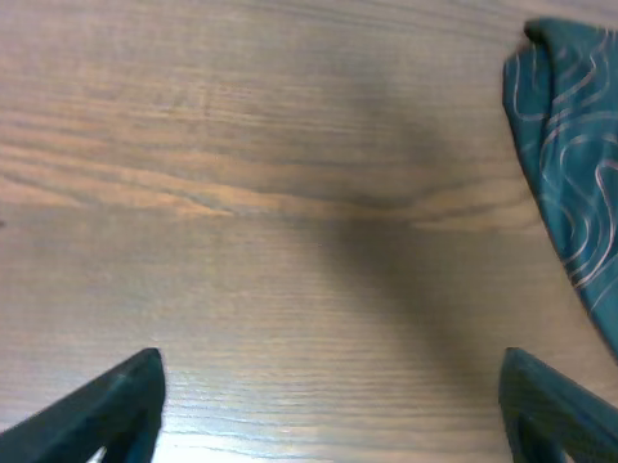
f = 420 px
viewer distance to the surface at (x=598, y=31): 38.6 cm
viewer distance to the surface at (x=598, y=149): 31.7 cm
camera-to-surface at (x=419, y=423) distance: 29.2 cm
